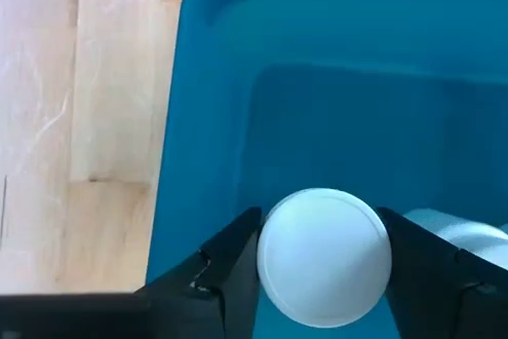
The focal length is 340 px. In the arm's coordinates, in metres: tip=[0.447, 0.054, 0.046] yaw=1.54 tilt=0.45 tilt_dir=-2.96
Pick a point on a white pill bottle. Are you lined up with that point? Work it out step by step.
White pill bottle: at (324, 256)
Spot straight below the gripper: (325, 226)
Gap right in the picture ≈ -0.001 m
Gap up in the picture ≈ -0.005 m
Picture right, in the arm's axes = (cos(yaw), sin(yaw)) = (cos(1.54), sin(1.54)) = (0.031, 1.000)
Picture up, in the arm's axes = (-sin(yaw), cos(yaw)) = (-1.000, 0.031)
Move = gap right × picture right + gap up × picture up = -0.001 × (0.031, 1.000) + (-0.005) × (-1.000, 0.031) = (0.005, -0.001) m
Target = tip + move = (0.447, 0.054) + (0.005, -0.001) = (0.452, 0.053) m
Distance to move = √(0.005² + (-0.001)²) = 0.005 m
Lined up (within 0.02 m)? 0.005 < 0.02, so yes
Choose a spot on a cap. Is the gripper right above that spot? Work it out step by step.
Cap: at (271, 259)
Spot straight below the gripper: (325, 226)
Gap right in the picture ≈ -0.014 m
Gap up in the picture ≈ -0.006 m
Picture right, in the arm's axes = (cos(yaw), sin(yaw)) = (cos(1.54), sin(1.54)) = (0.031, 1.000)
Picture up, in the arm's axes = (-sin(yaw), cos(yaw)) = (-1.000, 0.031)
Move = gap right × picture right + gap up × picture up = -0.014 × (0.031, 1.000) + (-0.006) × (-1.000, 0.031) = (0.006, -0.014) m
Target = tip + move = (0.447, 0.054) + (0.006, -0.014) = (0.453, 0.040) m
Distance to move = √(0.006² + (-0.014)²) = 0.015 m
Lined up (within 0.02 m)? 0.015 < 0.02, so yes
